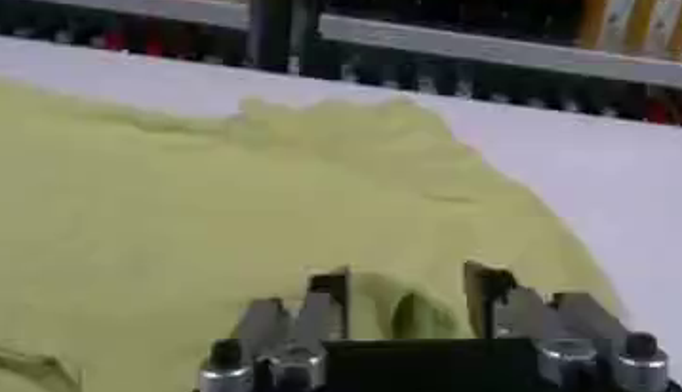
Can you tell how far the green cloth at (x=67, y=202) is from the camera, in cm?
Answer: Around 35.2 centimeters
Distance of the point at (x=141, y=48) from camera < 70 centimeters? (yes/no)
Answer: No
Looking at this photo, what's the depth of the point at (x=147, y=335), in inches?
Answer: Around 10.6 inches
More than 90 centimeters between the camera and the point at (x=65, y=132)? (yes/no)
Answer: No
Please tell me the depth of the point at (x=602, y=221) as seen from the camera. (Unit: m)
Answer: Around 0.388 meters
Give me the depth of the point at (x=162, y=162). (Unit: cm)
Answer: Around 39.9 centimeters
